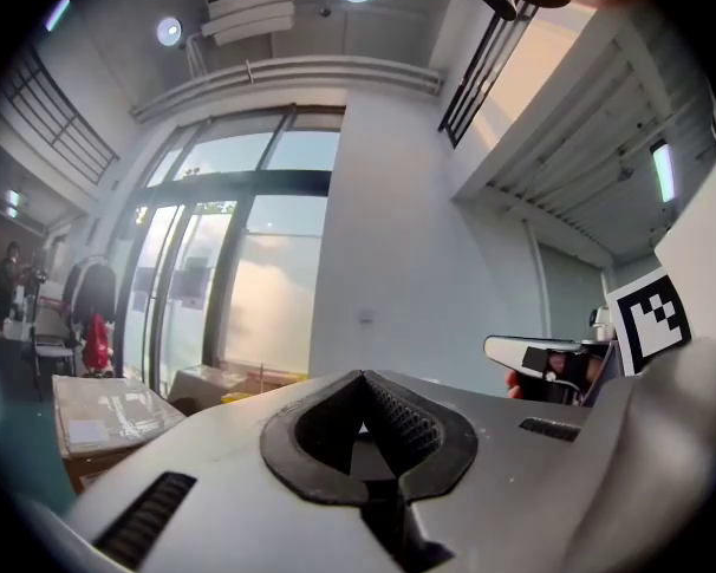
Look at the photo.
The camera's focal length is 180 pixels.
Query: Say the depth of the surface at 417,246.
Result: 1.38 m
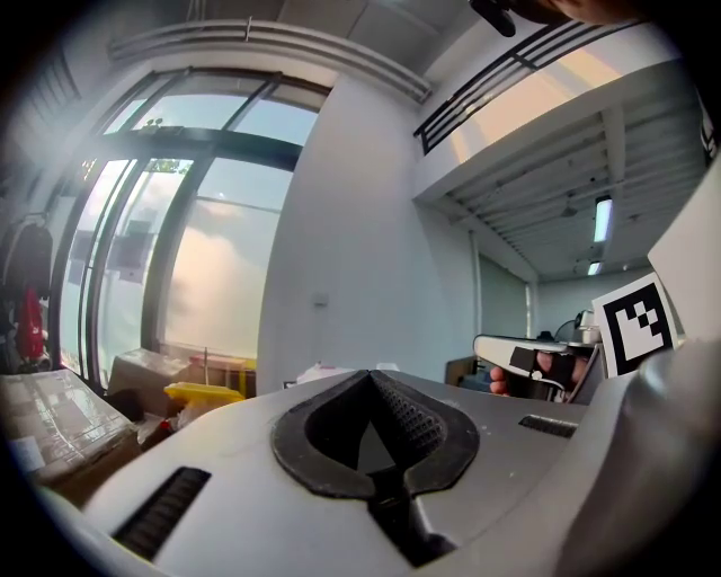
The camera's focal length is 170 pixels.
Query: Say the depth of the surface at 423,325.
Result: 1.52 m
